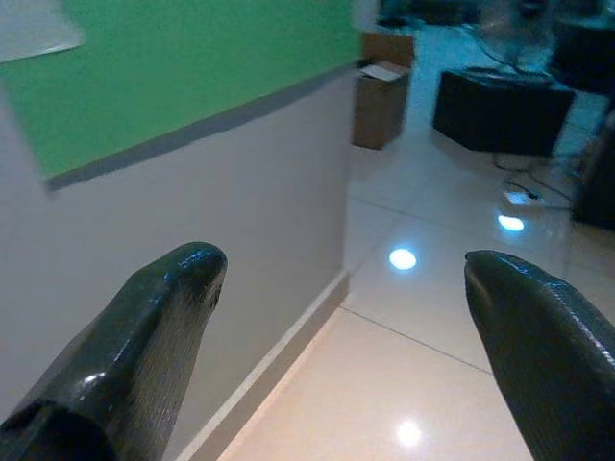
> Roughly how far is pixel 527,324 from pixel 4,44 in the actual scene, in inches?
15.1 in
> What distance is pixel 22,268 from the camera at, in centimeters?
35.8 cm
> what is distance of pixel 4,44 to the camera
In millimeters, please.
292 mm
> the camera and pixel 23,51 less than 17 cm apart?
no
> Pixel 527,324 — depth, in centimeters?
7.6 cm
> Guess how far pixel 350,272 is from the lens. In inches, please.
44.8 in
